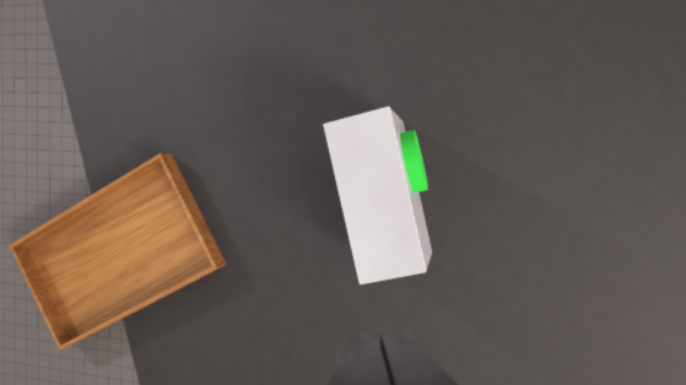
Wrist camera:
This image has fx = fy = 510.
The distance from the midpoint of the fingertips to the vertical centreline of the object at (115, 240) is 0.187 meters.
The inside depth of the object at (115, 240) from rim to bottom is 0.010 meters.
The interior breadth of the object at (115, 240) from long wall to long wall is 0.070 meters.
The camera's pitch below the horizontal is 77 degrees.
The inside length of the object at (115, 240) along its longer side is 0.119 meters.
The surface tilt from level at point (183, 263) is 0 degrees.
